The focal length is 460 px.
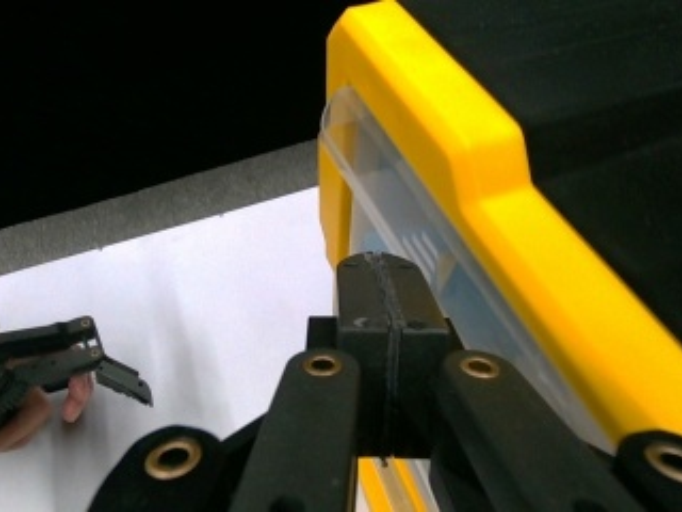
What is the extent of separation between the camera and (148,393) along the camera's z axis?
29.6cm

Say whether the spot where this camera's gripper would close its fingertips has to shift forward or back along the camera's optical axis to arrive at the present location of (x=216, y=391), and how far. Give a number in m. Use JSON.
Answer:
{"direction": "forward", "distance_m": 0.268}

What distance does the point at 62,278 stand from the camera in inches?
17.00

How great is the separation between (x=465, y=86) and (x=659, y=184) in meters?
0.045

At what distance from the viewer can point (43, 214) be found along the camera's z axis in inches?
44.76

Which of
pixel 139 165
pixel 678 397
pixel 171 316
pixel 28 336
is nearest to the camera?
pixel 678 397

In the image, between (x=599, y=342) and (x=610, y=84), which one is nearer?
(x=599, y=342)

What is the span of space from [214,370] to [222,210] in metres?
0.885

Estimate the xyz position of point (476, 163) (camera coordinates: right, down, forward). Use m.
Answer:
(0.027, -0.019, 0.094)

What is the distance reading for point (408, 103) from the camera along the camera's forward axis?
0.105 m

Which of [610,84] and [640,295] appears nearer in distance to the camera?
[640,295]

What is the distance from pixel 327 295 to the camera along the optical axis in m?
0.437

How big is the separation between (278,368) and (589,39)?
33.6 cm

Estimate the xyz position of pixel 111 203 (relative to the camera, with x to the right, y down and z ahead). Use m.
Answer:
(-0.615, -0.140, 1.222)

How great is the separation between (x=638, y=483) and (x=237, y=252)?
434 mm

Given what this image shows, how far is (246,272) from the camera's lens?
0.451 m

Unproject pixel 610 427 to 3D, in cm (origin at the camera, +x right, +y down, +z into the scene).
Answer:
(4.2, 2.7, 7.3)

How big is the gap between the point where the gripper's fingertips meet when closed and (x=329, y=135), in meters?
0.057

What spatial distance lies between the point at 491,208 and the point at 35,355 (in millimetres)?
295

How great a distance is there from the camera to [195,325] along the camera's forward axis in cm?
41.5

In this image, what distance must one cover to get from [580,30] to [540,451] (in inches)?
4.32

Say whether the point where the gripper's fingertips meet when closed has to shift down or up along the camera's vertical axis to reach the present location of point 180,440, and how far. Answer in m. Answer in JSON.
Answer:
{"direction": "down", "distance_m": 0.016}

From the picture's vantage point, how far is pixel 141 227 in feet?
3.888

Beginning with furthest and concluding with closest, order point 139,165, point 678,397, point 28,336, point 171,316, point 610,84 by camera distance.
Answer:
point 139,165
point 171,316
point 28,336
point 610,84
point 678,397

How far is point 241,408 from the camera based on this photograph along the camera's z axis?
1.223 feet

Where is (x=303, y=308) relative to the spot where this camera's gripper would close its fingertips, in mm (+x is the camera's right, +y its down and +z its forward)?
(-40, 42, 315)

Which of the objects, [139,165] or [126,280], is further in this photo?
[139,165]
